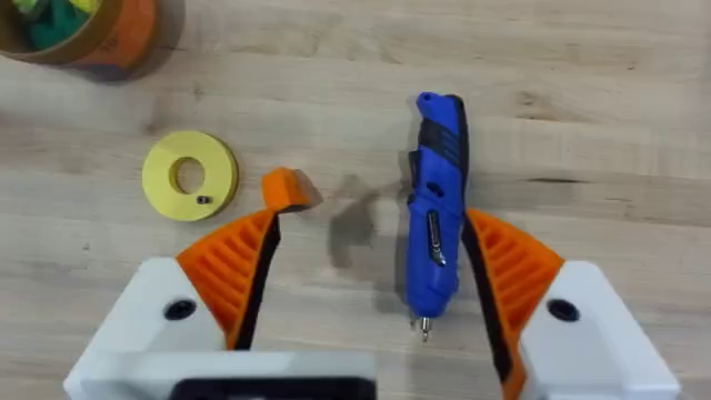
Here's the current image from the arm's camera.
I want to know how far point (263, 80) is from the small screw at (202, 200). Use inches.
I'd say 5.3 in.
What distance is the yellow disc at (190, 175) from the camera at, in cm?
The depth is 40.9 cm.
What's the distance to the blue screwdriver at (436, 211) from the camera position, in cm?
Estimated at 35.9 cm.
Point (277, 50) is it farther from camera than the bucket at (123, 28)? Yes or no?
yes
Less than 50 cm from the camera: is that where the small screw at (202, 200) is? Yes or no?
yes
